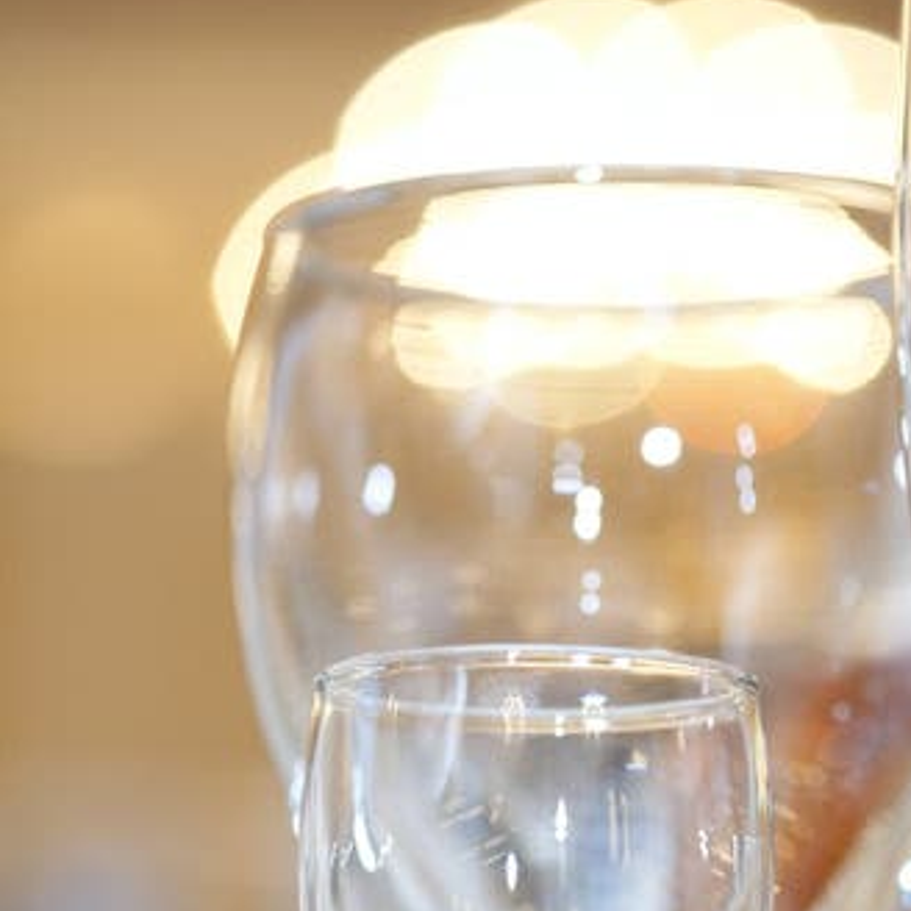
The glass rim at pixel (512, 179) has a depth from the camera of 0.622 meters.
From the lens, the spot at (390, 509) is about 0.625 meters away.
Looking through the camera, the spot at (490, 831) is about 0.505 meters away.
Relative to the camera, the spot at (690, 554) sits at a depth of 0.616 meters.
